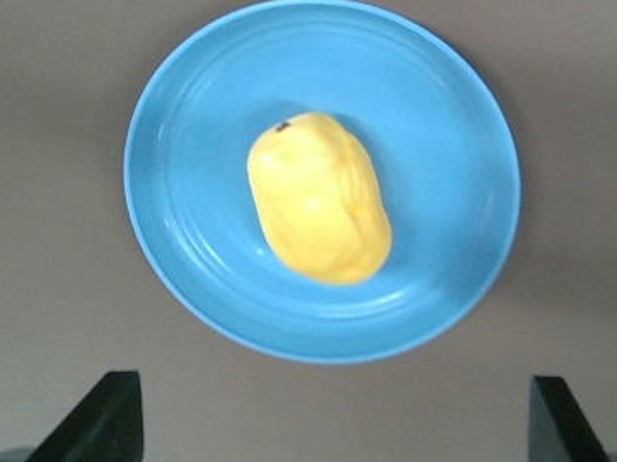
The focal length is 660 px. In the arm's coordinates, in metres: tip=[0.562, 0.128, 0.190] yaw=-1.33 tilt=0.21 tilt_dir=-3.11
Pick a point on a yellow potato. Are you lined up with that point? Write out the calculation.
Yellow potato: pixel (311, 171)
Spot straight below the gripper: (373, 169)
Error right in the picture ≈ -0.027 m
Error up in the picture ≈ 0.006 m
Picture right, in the arm's axes = (cos(yaw), sin(yaw)) = (cos(-1.33), sin(-1.33)) = (0.238, -0.971)
Picture up, in the arm's axes = (-sin(yaw), cos(yaw)) = (0.971, 0.238)
Move = error right × picture right + error up × picture up = -0.027 × (0.238, -0.971) + 0.006 × (0.971, 0.238) = (-0.001, 0.028) m
Goal = tip + move = (0.562, 0.128) + (-0.001, 0.028) = (0.561, 0.156) m
Distance to move = √((-0.001)² + 0.028²) = 0.028 m
Lined up (within 0.02 m)? 0.028 ≥ 0.02, so no
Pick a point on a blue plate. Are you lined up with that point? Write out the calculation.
Blue plate: pixel (270, 62)
Spot straight below the gripper: (373, 169)
Error right in the picture ≈ -0.051 m
Error up in the picture ≈ 0.047 m
Picture right, in the arm's axes = (cos(yaw), sin(yaw)) = (cos(-1.33), sin(-1.33)) = (0.238, -0.971)
Picture up, in the arm's axes = (-sin(yaw), cos(yaw)) = (0.971, 0.238)
Move = error right × picture right + error up × picture up = -0.051 × (0.238, -0.971) + 0.047 × (0.971, 0.238) = (0.033, 0.061) m
Goal = tip + move = (0.562, 0.128) + (0.033, 0.061) = (0.595, 0.189) m
Distance to move = √(0.033² + 0.061²) = 0.069 m
Lined up (within 0.02 m)? 0.069 ≥ 0.02, so no
